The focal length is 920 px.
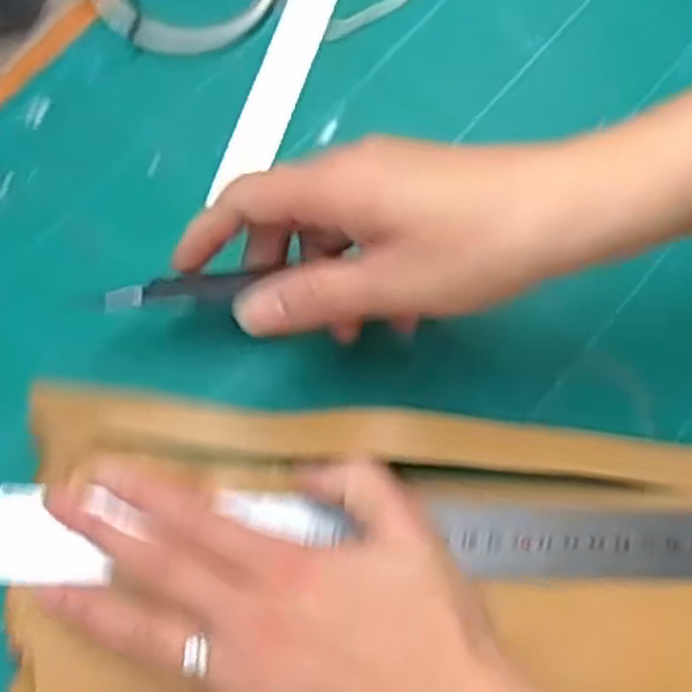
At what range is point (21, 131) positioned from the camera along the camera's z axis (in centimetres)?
39.5

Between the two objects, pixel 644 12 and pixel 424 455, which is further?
pixel 644 12

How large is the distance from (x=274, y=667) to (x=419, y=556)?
6.3 centimetres

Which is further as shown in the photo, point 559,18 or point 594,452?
point 559,18

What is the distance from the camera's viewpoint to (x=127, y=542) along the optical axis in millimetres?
337

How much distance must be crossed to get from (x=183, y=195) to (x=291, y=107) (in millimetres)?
61

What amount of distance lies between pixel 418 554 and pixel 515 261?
111 millimetres

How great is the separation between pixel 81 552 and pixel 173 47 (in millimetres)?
223

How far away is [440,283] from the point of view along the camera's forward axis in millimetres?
289

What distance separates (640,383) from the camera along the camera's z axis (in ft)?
1.25

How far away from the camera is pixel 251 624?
0.32m

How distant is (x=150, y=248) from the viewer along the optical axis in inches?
15.19

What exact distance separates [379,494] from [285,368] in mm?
71

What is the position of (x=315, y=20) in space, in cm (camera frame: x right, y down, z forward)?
(-1.4, -14.7, 41.6)

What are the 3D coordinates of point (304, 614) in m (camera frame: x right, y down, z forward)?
(-0.014, 0.094, 0.321)

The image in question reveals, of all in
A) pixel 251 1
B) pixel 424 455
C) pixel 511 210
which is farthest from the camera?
pixel 251 1

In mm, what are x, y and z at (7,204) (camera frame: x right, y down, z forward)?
(-144, -60, 385)

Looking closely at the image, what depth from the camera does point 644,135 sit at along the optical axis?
0.29 meters

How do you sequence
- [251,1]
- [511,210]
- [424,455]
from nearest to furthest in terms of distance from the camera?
1. [511,210]
2. [424,455]
3. [251,1]

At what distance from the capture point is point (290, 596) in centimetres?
32.4

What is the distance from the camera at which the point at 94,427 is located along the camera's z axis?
0.35m

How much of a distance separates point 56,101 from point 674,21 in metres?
0.29
